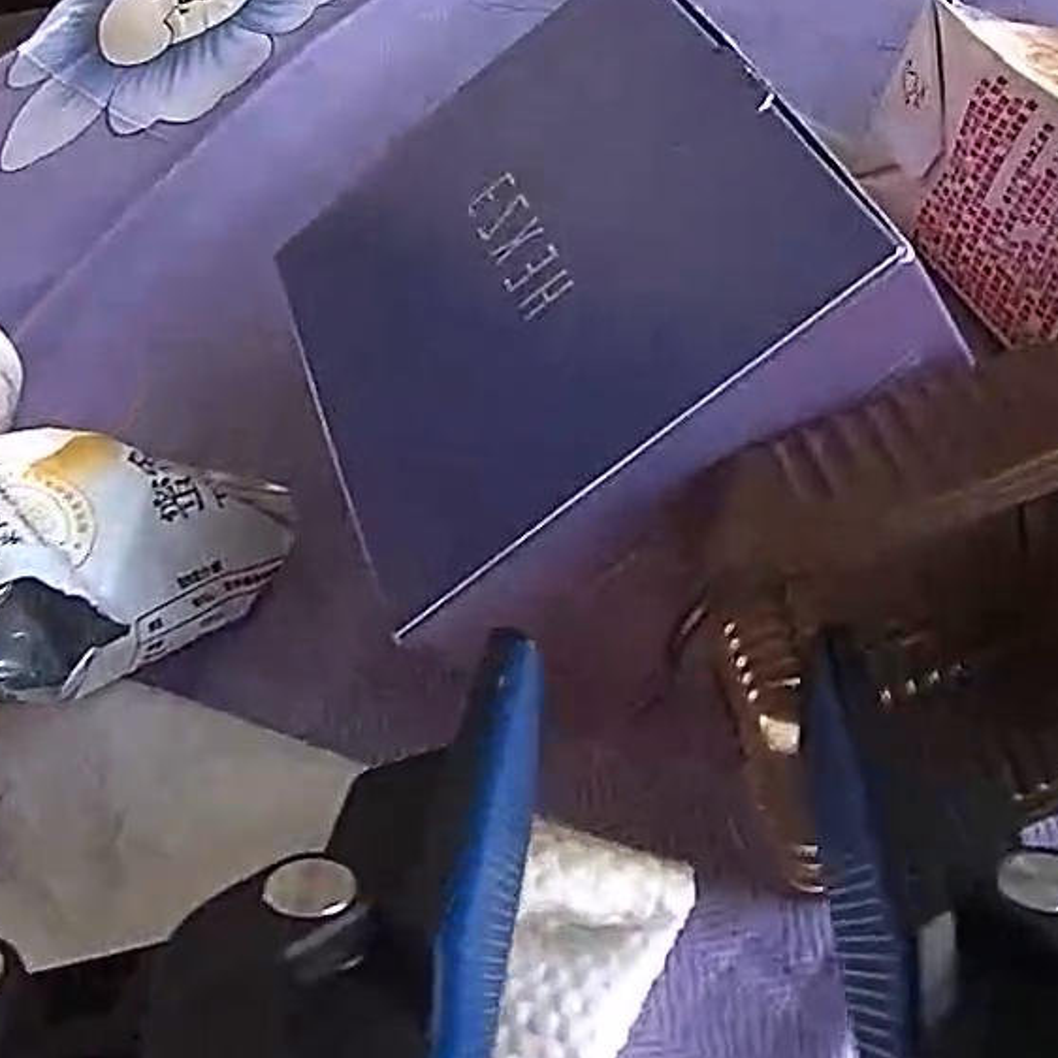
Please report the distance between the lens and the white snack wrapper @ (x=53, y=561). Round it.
approx. 16 cm
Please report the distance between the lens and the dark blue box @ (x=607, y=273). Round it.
approx. 14 cm
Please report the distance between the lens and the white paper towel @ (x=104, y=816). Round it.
approx. 16 cm
